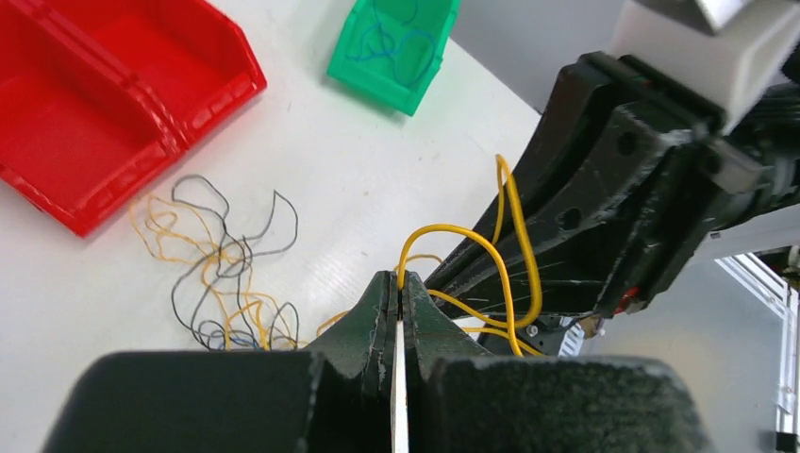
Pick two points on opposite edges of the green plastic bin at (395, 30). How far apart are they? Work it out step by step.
Physical size ≈ 12.2 cm
Edges: (344, 23), (441, 60)
Size in pixels = √((441 − 344)² + (60 − 23)²) = 104 px
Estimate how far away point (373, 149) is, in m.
0.51
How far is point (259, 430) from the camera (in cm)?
3.0
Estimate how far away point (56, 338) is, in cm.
33.5
